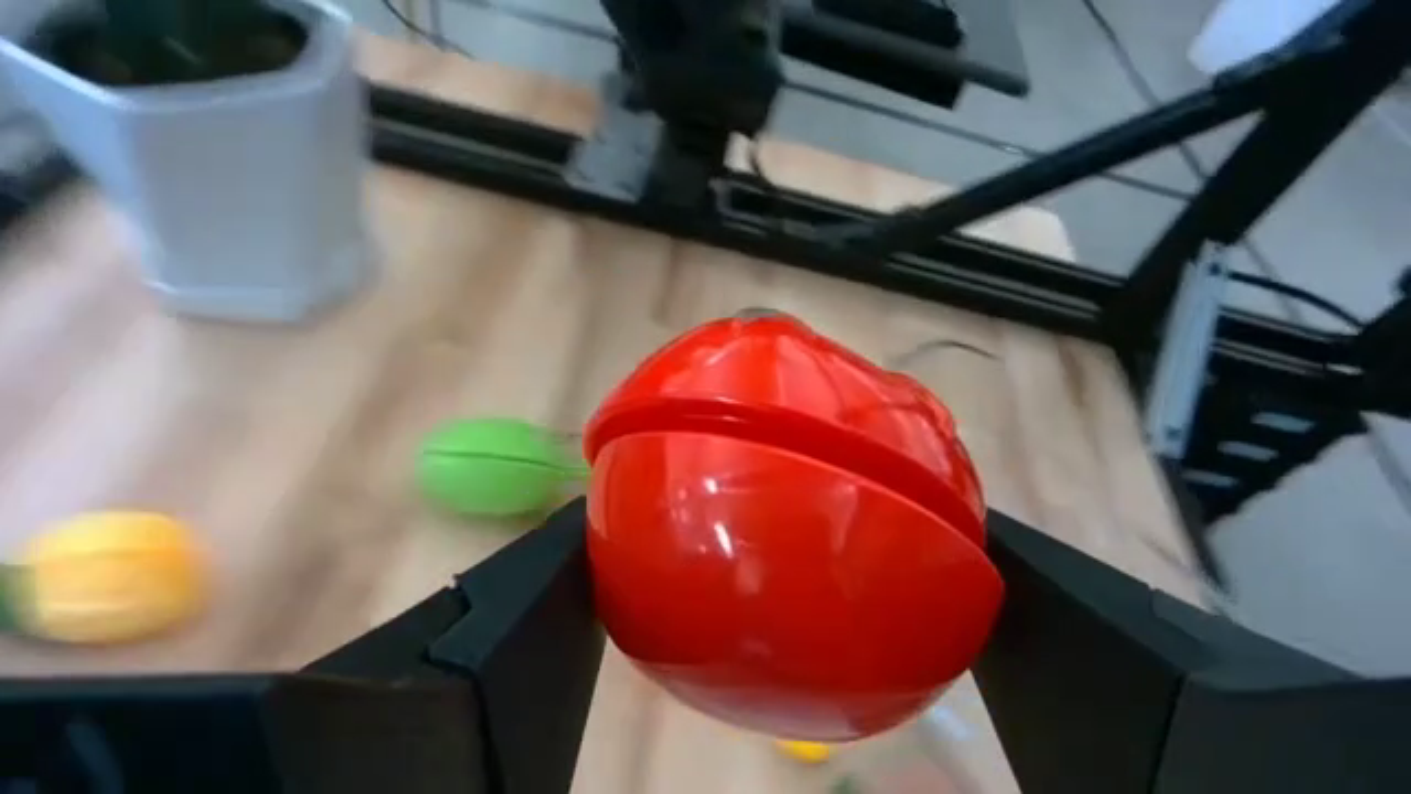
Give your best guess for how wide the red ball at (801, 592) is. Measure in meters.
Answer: Around 0.047 meters across.
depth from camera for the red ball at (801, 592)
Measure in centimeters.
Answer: It's 7.4 centimeters away.
